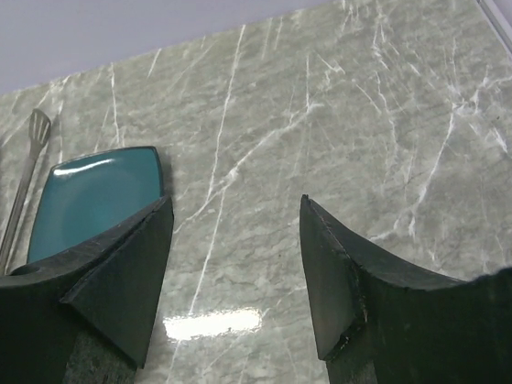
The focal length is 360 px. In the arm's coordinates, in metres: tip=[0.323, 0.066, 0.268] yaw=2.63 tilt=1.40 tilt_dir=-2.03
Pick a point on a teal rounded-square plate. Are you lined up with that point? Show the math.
Teal rounded-square plate: at (92, 192)
Where the gripper would land if it went straight down: (312, 302)
Error right in the picture: about -0.282 m
Error up in the picture: about 0.147 m
Picture right, in the arm's axes = (cos(yaw), sin(yaw)) = (cos(2.63), sin(2.63)) = (-0.872, 0.490)
Picture up, in the arm's axes = (-sin(yaw), cos(yaw)) = (-0.490, -0.872)
Move = error right * picture right + error up * picture up = -0.282 * (-0.872, 0.490) + 0.147 * (-0.490, -0.872) = (0.174, -0.266) m
Goal = tip + move = (0.323, 0.066) + (0.174, -0.266) = (0.497, -0.200) m
Distance to move = sqrt(0.174^2 + (-0.266)^2) = 0.318 m
Lined up (within 0.02 m)? 0.318 >= 0.02, so no
